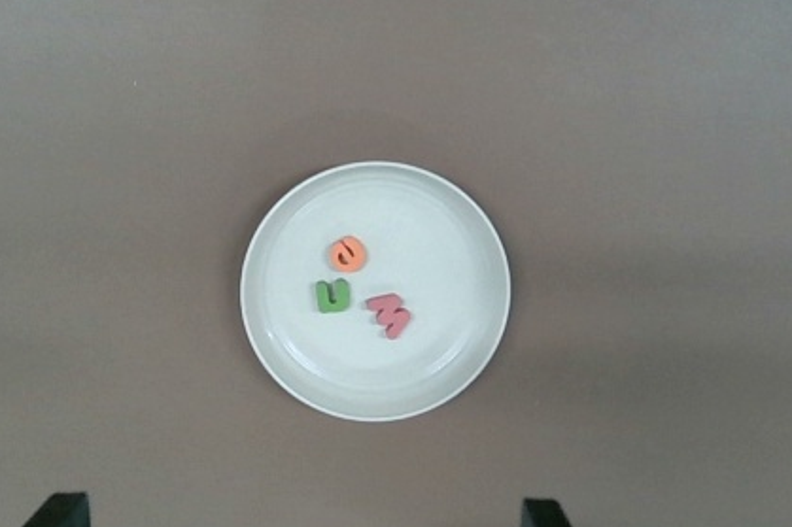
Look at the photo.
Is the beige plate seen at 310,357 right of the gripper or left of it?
Left

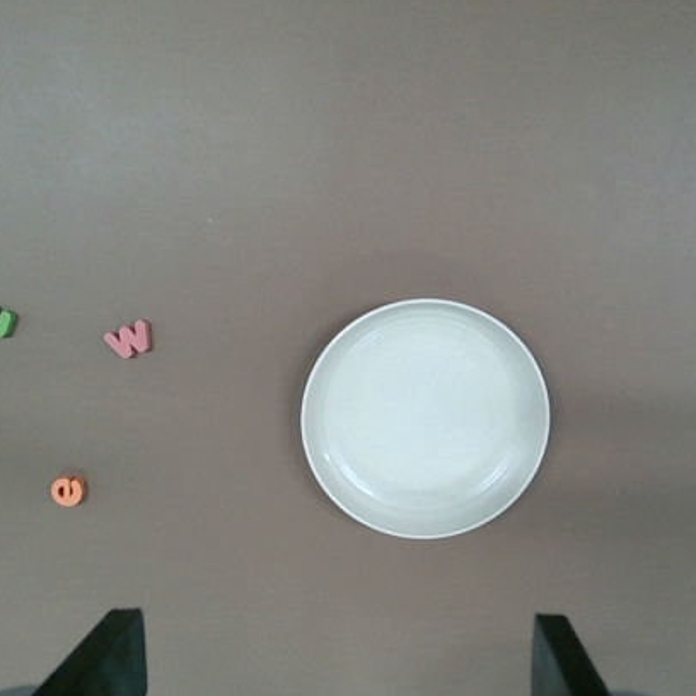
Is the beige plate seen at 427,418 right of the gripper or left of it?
Right

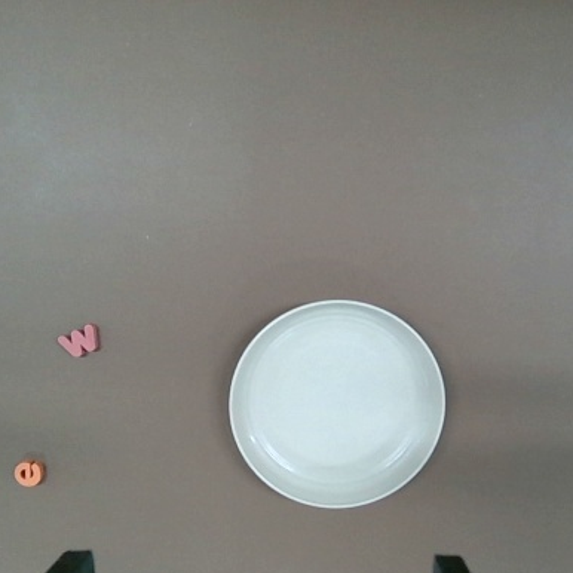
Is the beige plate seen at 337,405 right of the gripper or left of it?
Right

